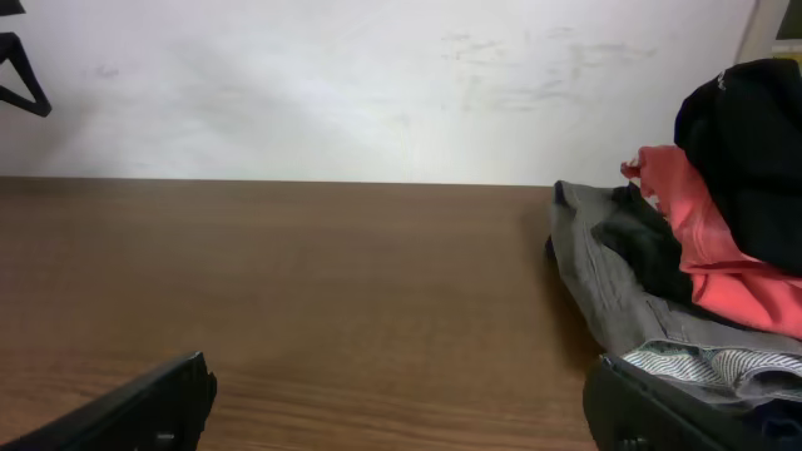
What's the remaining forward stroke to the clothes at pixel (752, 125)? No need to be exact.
8 inches
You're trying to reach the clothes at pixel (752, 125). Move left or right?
right
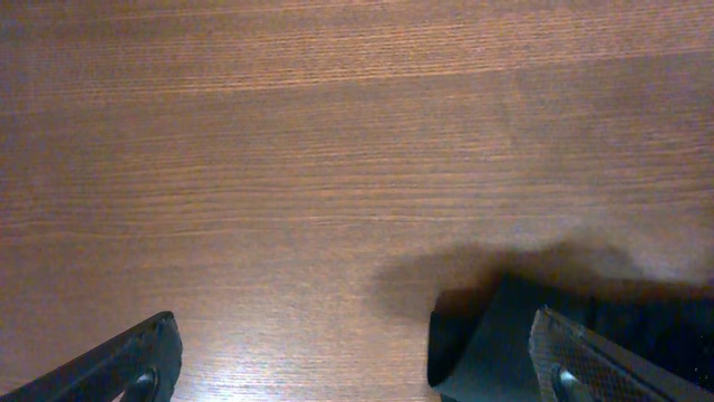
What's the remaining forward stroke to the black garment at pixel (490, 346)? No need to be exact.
4 inches
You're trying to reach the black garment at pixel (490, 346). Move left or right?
right
